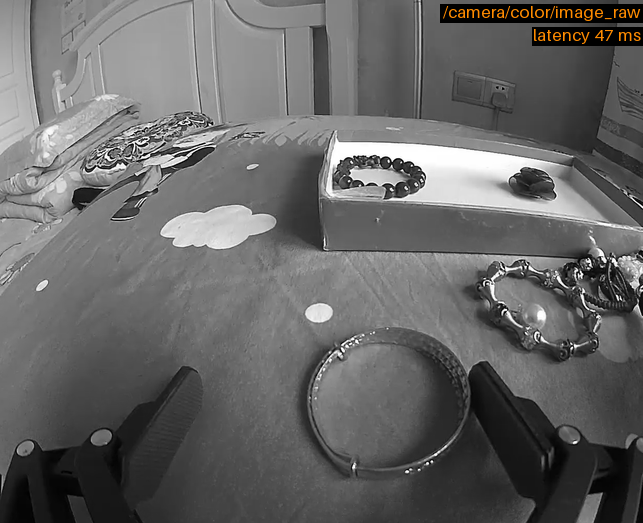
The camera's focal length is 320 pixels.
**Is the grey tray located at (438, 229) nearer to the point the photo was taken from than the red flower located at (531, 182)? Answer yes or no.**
yes

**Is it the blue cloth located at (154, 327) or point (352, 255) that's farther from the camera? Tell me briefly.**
Point (352, 255).

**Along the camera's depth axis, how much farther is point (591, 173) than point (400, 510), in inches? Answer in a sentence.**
It's 7.0 inches farther away.

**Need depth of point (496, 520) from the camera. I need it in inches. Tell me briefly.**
Somewhere near 2.5 inches.

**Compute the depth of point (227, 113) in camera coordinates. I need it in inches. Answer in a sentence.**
I'd say 36.2 inches.

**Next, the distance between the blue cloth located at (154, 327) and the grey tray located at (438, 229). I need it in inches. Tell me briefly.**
roughly 6.3 inches

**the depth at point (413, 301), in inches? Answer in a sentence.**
Its depth is about 5.9 inches.

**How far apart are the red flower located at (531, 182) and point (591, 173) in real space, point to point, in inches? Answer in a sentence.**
It's about 4.7 inches.

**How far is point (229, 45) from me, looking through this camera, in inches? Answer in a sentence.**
I'd say 30.9 inches.

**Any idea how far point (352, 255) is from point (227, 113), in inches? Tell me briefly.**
About 36.7 inches, straight-line.

